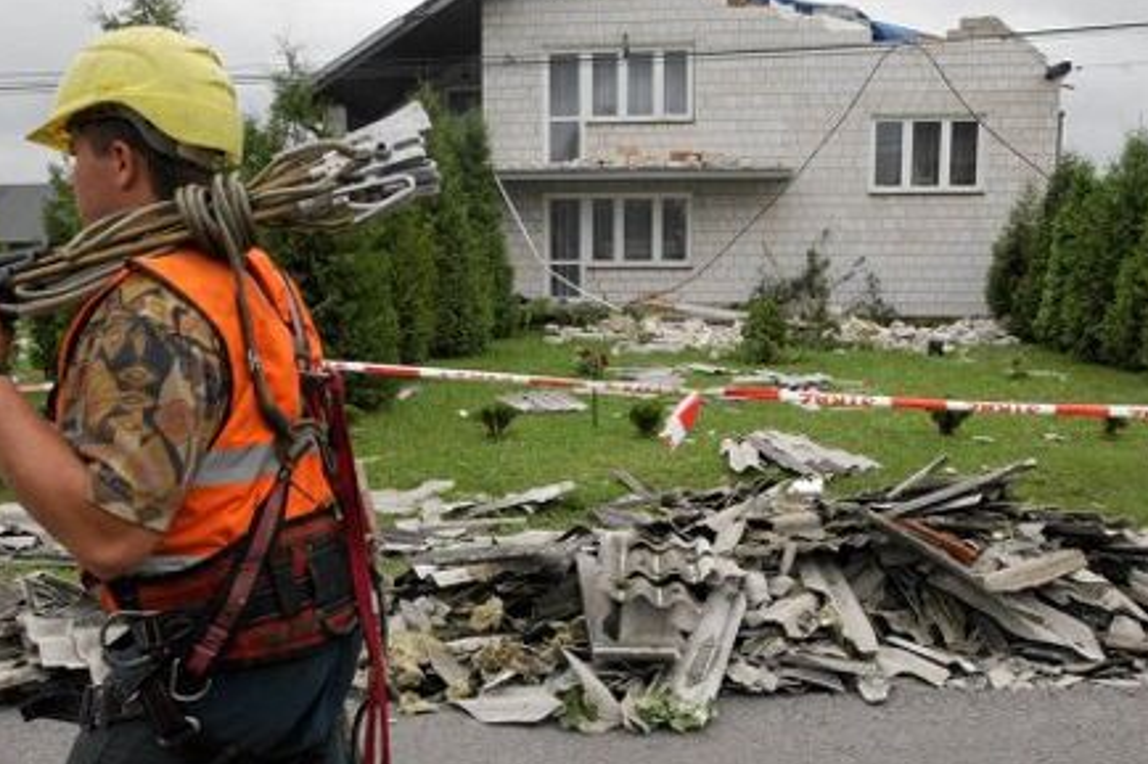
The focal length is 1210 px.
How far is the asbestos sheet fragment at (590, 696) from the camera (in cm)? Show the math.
Opposite edges: (569, 651), (584, 732)
Physical size ~ 33.7 cm
Size in pixels = sqrt((584 - 569)**2 + (732 - 651)**2) = 82 px
Distance from the camera = focal length * physical size / size in pixels = 1210 * 33.7 / 82 = 497.3 cm
